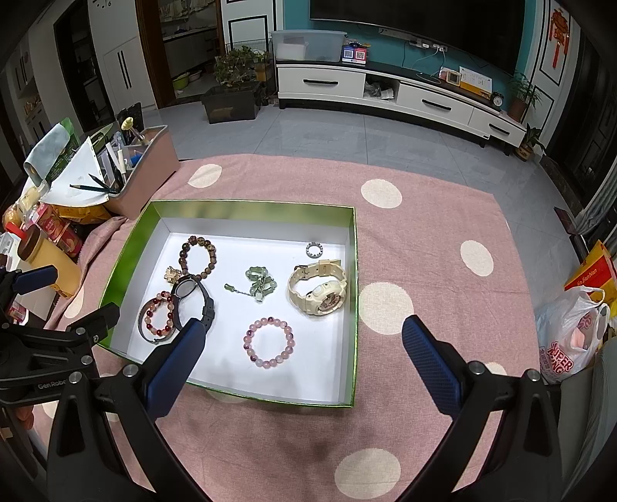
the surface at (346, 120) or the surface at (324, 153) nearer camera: the surface at (324, 153)
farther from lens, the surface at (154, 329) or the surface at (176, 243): the surface at (176, 243)
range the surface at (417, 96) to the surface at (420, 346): 69 inches
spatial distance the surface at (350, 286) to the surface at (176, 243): 10 inches
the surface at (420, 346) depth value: 3 inches
